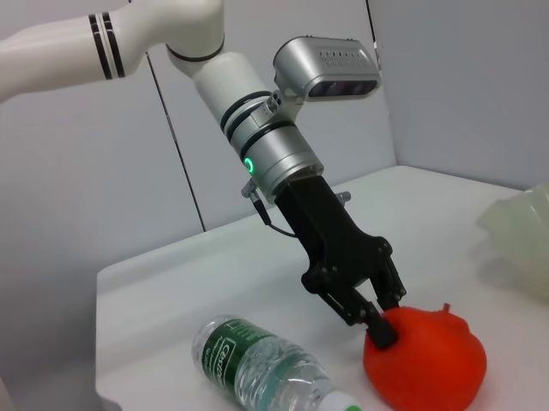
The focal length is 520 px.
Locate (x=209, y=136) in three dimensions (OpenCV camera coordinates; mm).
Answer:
(-125, -124, 920)

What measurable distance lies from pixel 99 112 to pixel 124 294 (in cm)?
30.9

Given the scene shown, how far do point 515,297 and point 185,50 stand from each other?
0.377 metres

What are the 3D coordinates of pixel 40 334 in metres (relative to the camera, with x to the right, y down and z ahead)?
(-0.406, 0.217, 0.890)

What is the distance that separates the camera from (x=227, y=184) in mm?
948

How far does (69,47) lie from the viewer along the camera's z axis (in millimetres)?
421

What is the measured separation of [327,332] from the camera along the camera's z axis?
512 mm

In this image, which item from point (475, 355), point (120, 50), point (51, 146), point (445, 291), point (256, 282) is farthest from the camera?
point (51, 146)

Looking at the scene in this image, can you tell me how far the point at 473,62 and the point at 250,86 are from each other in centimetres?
43.5

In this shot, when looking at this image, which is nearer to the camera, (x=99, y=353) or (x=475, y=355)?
(x=475, y=355)

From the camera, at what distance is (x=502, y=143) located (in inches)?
29.82

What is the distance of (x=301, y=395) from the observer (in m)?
0.356

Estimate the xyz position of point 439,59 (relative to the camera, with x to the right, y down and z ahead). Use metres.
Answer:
(0.251, -0.232, 0.824)

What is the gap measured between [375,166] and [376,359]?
0.675 m

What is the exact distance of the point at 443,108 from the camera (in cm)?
85.2

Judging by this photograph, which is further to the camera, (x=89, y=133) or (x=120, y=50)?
(x=89, y=133)

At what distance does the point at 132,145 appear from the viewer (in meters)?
0.877

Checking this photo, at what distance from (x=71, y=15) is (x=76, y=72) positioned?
1.430 feet

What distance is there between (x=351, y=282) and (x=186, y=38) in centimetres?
24.8

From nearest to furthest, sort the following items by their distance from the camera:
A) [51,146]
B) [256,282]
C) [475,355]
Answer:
[475,355]
[256,282]
[51,146]

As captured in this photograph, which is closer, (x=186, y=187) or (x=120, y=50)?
(x=120, y=50)

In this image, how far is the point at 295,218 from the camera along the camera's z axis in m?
0.422

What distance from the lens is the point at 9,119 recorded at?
0.810 meters
